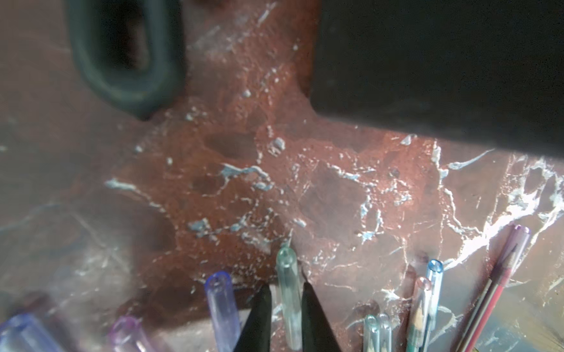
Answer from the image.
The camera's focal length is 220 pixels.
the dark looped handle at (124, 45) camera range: 57 mm
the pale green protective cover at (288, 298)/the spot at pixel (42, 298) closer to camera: The spot at pixel (42, 298)
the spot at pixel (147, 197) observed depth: 71 mm
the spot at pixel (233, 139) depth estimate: 76 mm
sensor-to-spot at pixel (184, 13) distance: 61 mm
